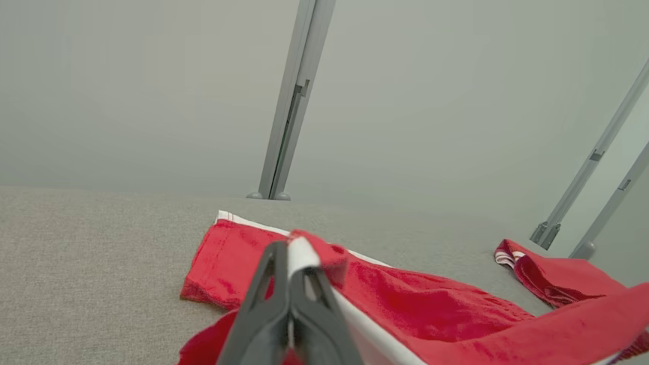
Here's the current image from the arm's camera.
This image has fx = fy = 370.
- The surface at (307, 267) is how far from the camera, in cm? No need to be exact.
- 9 centimetres
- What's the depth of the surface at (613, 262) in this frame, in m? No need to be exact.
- 1.11 metres
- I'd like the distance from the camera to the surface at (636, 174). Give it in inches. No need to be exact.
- 42 inches
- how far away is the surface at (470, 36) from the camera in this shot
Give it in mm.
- 833 millimetres
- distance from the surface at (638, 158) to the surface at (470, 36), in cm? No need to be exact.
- 63 centimetres
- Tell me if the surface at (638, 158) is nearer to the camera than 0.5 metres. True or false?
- False
